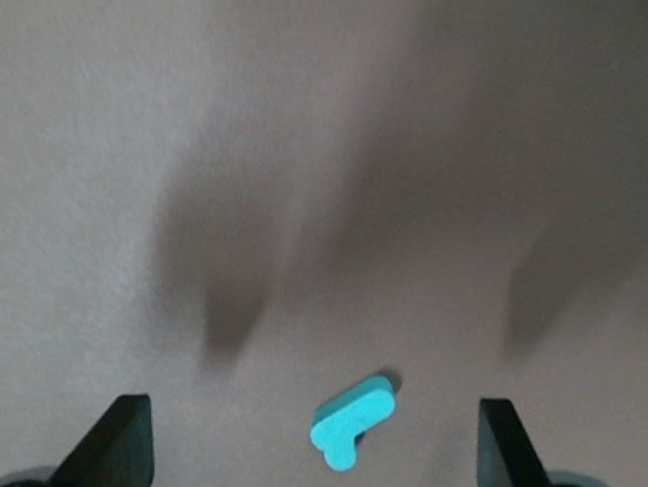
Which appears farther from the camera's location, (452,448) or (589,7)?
(452,448)

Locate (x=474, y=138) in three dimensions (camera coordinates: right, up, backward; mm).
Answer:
(39, 28, -169)

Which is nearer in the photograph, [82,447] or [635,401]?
[82,447]

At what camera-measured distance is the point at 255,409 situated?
192mm

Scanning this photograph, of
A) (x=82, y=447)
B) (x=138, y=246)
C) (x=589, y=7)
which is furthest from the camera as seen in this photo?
(x=138, y=246)

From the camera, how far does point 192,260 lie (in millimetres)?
180

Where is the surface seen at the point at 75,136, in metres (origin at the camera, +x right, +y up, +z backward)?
(-0.064, 0.028, -0.172)

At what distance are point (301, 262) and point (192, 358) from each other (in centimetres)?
4.1

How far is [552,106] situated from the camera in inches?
6.52

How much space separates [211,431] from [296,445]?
0.080 feet

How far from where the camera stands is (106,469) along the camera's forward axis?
13.3 cm

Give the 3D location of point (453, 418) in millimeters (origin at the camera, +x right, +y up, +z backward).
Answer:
(37, -50, -191)

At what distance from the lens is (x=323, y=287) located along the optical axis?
0.595 feet

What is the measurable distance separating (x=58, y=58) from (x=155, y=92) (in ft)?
0.084

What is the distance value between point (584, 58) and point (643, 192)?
4.0cm

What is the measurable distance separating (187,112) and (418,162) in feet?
0.201

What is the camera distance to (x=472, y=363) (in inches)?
7.32

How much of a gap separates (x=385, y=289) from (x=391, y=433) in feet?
0.143

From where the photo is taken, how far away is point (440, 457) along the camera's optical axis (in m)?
0.194

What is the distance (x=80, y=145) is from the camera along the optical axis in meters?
0.173

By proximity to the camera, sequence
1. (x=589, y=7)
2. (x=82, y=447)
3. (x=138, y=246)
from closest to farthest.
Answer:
(x=82, y=447) < (x=589, y=7) < (x=138, y=246)

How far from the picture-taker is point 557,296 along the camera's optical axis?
0.590 feet

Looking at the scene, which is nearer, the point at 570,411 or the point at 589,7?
the point at 589,7
